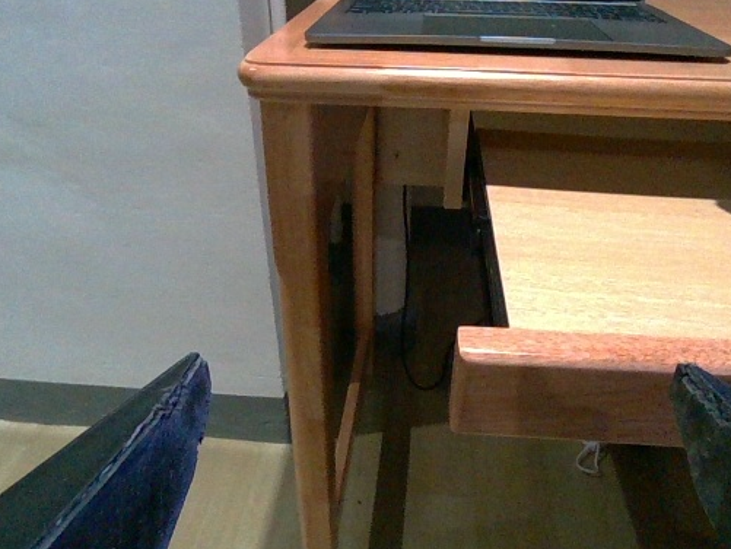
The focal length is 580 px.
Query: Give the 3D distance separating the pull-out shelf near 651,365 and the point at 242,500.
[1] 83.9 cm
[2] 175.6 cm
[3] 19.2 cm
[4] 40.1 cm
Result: [1] 83.9 cm
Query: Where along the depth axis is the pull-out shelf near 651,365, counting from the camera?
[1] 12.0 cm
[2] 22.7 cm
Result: [2] 22.7 cm
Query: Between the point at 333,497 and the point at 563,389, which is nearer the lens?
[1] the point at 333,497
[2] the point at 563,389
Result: [2] the point at 563,389
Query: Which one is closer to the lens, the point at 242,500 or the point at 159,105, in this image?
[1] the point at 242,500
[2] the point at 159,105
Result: [2] the point at 159,105
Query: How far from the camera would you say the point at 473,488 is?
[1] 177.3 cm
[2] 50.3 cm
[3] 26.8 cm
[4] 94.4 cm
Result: [4] 94.4 cm
